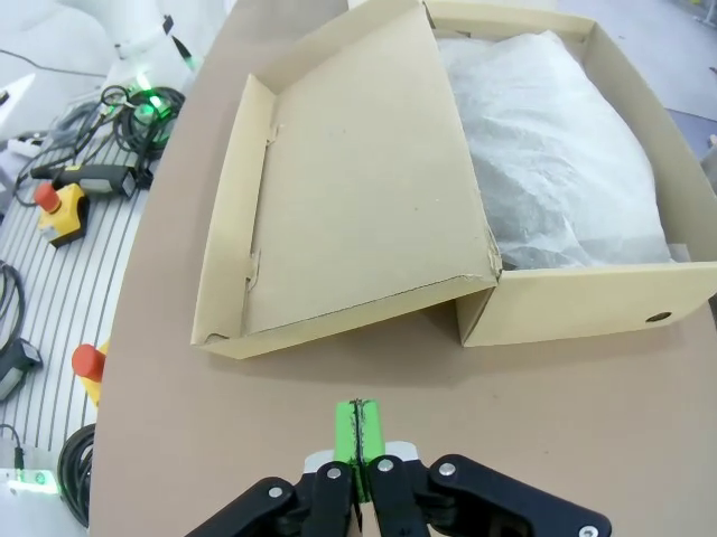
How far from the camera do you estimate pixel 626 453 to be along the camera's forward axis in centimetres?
22.0

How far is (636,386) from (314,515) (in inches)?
10.50

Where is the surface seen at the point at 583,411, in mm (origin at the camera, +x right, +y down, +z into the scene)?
(160, 89, 240)

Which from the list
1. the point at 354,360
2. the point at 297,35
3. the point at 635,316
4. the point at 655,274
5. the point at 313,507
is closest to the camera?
the point at 313,507

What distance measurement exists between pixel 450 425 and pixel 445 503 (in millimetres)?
182

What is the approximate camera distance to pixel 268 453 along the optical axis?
27.2 cm

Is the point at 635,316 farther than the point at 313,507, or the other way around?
the point at 635,316

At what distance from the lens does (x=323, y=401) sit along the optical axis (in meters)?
0.280

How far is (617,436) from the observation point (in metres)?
0.227

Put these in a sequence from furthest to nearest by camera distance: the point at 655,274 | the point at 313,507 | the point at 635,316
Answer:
the point at 635,316 > the point at 655,274 > the point at 313,507

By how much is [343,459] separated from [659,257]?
22.7 centimetres

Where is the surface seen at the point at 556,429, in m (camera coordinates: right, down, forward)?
(0.139, 0.100, 0.240)

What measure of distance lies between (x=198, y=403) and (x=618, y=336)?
0.324 m

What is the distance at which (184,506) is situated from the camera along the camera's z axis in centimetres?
26.4

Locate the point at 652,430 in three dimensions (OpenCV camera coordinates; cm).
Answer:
(21.6, 10.6, 22.1)

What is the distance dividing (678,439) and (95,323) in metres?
0.662

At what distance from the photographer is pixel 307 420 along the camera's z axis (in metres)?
0.276

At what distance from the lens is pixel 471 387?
0.867 feet

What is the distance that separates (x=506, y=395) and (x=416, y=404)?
6.3 centimetres

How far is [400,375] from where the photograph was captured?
0.911 feet

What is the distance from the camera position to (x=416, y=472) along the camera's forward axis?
3.67 inches

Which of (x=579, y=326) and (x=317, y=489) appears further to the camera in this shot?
(x=579, y=326)

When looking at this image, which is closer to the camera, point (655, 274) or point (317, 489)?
point (317, 489)
